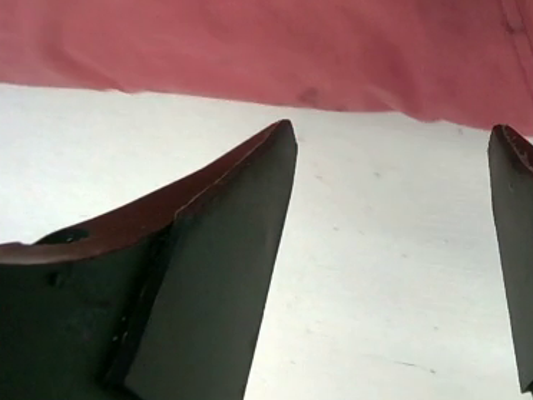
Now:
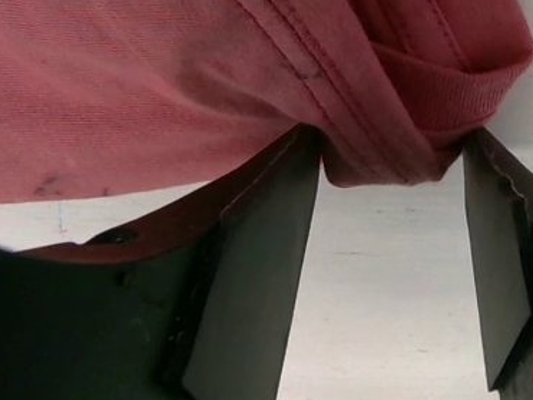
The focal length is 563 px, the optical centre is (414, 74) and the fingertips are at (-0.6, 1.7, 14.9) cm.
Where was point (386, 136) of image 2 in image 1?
out of view
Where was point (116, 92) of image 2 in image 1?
[377, 42]
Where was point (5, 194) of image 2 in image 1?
[280, 96]
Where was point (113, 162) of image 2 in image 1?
[354, 90]
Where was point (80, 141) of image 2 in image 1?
[339, 72]
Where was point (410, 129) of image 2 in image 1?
out of view
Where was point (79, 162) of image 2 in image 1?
[333, 86]
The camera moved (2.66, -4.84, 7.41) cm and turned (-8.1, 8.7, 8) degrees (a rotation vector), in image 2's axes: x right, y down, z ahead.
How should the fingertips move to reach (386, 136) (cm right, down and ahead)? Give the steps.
Match in image 1: out of view, so can't triangulate
Estimated depth ≈ 13.3 cm
Right of the camera = (x − centre x) × depth ÷ focal length = (386 − 414) × 13.3 ÷ 563 = -0.7 cm
Down from the camera = (y − centre y) × depth ÷ focal length = (136 − 74) × 13.3 ÷ 563 = 1.5 cm
From the fingertips = (right, down, depth) − fingertips = (-0.7, 1.5, 13.3) − (-0.6, 1.7, 14.9) = (-0.1, -0.2, -1.6) cm
Between the fingers? maybe
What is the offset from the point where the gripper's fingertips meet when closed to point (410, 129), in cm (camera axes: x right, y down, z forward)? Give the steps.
Match in image 1: out of view, so can't triangulate
Estimated depth ≈ 13.1 cm
Right of the camera = (x − centre x) × depth ÷ focal length = (410 − 414) × 13.1 ÷ 563 = -0.1 cm
Down from the camera = (y − centre y) × depth ÷ focal length = (129 − 74) × 13.1 ÷ 563 = 1.3 cm
From the fingertips = (right, down, depth) − fingertips = (-0.1, 1.3, 13.1) − (-0.6, 1.7, 14.9) = (0.5, -0.4, -1.8) cm
Between the fingers? maybe
